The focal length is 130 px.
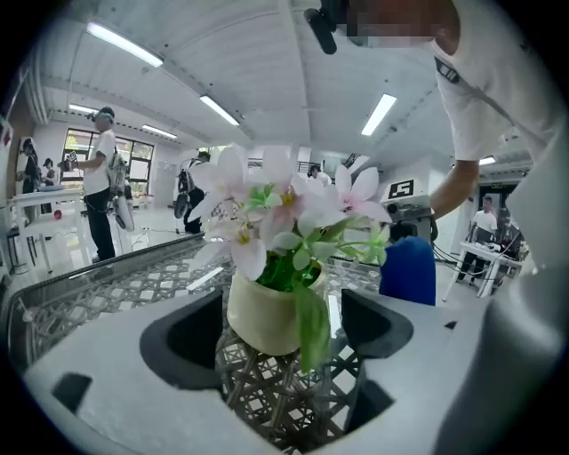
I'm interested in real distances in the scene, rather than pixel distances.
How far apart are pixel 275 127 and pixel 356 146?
2.468 metres

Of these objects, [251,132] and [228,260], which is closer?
[228,260]

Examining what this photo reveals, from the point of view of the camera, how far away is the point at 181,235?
6.591 feet

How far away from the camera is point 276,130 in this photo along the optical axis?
3.453 m

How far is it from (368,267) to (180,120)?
207.92 inches

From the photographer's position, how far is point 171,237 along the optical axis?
1.852m

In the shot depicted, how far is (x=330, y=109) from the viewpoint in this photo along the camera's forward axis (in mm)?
2217

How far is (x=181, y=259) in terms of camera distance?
26.4 cm

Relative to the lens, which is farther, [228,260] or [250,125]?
[250,125]

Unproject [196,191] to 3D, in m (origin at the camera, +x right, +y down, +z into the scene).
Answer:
(-1.556, -0.604, 2.090)

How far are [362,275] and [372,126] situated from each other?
3.027 m

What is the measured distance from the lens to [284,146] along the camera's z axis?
446.9cm

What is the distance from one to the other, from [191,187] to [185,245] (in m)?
2.222

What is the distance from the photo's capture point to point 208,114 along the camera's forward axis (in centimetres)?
268.0

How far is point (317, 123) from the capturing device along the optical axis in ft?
9.381

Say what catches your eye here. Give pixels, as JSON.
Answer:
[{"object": "cloth", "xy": [409, 269]}, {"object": "cream flower pot", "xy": [262, 315]}]

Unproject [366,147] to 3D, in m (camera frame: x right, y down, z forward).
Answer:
(2.500, -2.357, 3.357)
